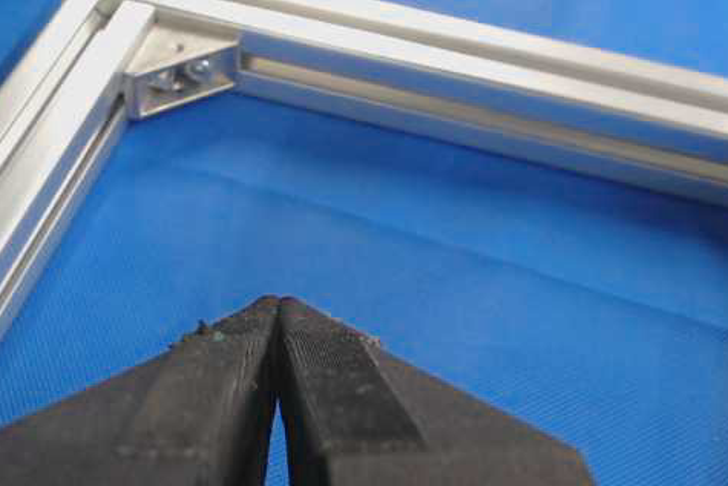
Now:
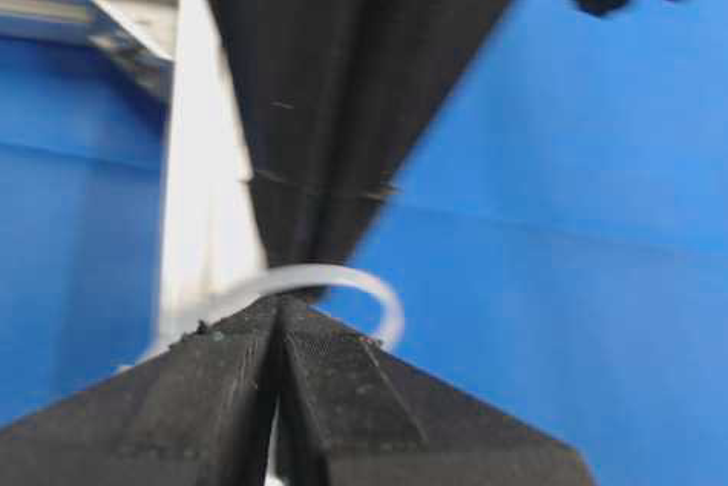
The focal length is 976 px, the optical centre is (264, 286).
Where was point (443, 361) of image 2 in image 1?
out of view
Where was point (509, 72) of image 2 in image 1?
out of view
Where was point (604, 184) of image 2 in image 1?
out of view
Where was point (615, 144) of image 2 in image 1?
out of view
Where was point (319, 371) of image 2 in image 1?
on the gripper
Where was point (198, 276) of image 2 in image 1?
out of view
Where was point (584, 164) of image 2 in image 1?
out of view
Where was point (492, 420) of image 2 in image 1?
on the gripper
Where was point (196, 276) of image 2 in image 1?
out of view
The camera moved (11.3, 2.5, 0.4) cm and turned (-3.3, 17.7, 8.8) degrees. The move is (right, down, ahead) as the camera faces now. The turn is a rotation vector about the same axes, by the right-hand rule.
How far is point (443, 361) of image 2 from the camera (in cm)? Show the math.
In image 1: out of view, so can't triangulate
Estimated depth: about 29.0 cm
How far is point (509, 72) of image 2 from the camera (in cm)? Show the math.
In image 1: out of view, so can't triangulate
Estimated depth: about 38.5 cm
